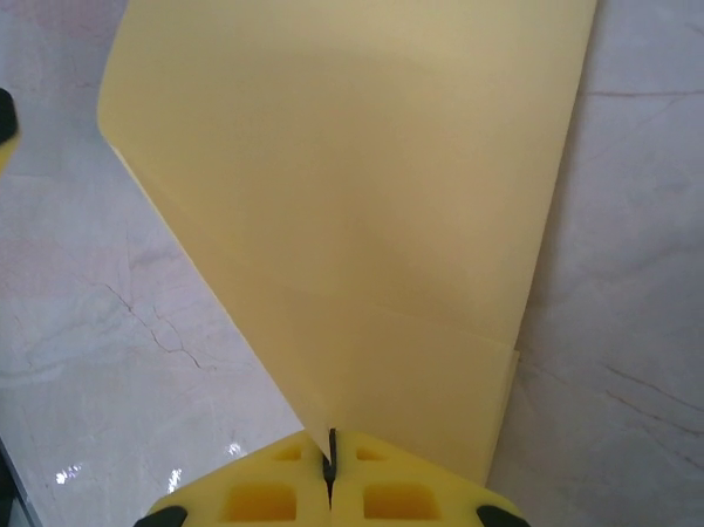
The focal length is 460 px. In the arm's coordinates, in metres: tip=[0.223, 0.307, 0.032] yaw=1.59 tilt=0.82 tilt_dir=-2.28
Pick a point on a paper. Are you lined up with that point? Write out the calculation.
Paper: at (353, 199)
Spot straight below the gripper: (390, 430)
Error right in the picture ≈ 0.000 m
Error up in the picture ≈ 0.054 m
Picture right, in the arm's axes = (cos(yaw), sin(yaw)) = (cos(1.59), sin(1.59)) = (-0.019, 1.000)
Picture up, in the arm's axes = (-sin(yaw), cos(yaw)) = (-1.000, -0.019)
Move = error right × picture right + error up × picture up = 0.000 × (-0.019, 1.000) + 0.054 × (-1.000, -0.019) = (-0.054, -0.001) m
Target = tip + move = (0.223, 0.307) + (-0.054, -0.001) = (0.169, 0.306) m
Distance to move = √((-0.054)² + (-0.001)²) = 0.054 m
Lined up (within 0.02 m)? 0.054 ≥ 0.02, so no
